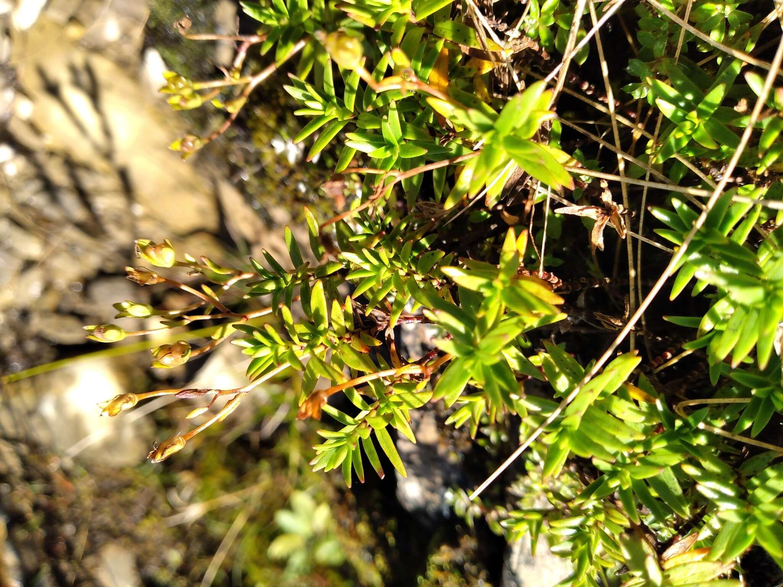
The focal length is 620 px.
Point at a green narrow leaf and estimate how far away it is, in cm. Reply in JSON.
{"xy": [390, 450], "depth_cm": 15.9}
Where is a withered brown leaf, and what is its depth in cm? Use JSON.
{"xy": [600, 218], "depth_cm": 15.9}
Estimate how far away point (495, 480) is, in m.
0.23
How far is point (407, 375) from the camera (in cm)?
16.3
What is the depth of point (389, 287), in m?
0.16
